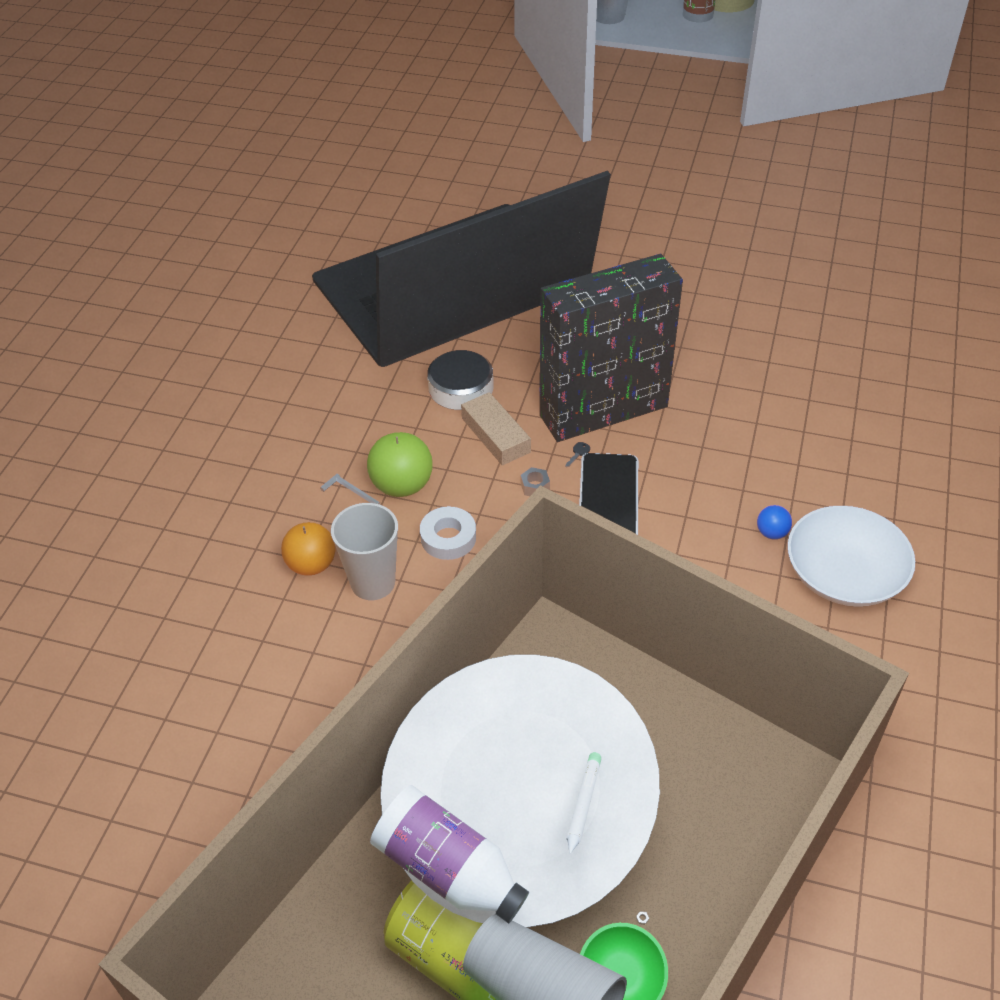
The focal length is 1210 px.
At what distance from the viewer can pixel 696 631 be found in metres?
1.23

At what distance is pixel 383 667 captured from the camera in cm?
110.2

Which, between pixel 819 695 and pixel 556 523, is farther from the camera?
pixel 556 523

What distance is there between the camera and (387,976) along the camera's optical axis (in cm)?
108.3

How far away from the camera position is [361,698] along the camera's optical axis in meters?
1.08

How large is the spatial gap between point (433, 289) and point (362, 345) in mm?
160

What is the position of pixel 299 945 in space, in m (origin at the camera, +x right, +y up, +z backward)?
(-0.182, -0.405, -1.103)

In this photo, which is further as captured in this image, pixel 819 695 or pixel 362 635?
pixel 362 635

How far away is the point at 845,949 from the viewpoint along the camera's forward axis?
43.11 inches

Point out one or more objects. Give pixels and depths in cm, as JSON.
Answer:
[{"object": "bowl", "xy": [630, 959], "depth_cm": 107.7}]

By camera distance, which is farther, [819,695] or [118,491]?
[118,491]

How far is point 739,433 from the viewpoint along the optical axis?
152.8cm

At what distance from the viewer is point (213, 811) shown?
3.925 feet

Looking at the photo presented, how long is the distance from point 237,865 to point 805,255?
1198mm

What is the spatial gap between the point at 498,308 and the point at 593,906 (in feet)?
2.73

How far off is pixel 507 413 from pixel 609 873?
2.130 feet

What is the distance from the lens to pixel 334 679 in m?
1.30

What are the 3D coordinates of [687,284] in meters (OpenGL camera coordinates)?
(0.267, 0.306, -1.726)
